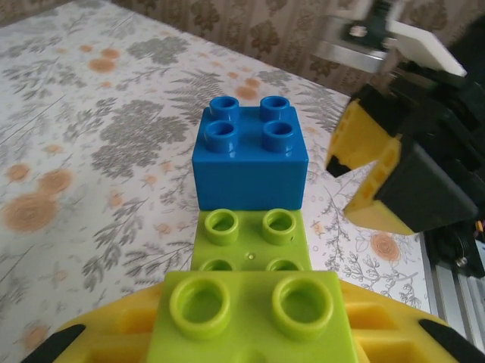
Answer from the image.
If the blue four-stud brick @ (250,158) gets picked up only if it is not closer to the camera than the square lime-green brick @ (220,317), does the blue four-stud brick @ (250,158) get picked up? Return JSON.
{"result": "yes"}

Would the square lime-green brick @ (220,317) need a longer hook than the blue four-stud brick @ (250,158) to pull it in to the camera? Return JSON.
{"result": "no"}

